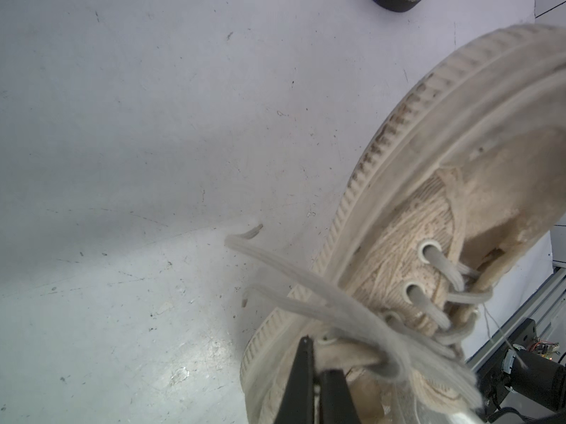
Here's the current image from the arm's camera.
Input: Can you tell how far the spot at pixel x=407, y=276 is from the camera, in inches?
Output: 3.4
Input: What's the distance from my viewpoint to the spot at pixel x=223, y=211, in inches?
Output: 7.2
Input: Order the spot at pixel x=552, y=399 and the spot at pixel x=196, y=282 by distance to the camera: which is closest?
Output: spot at pixel x=196, y=282
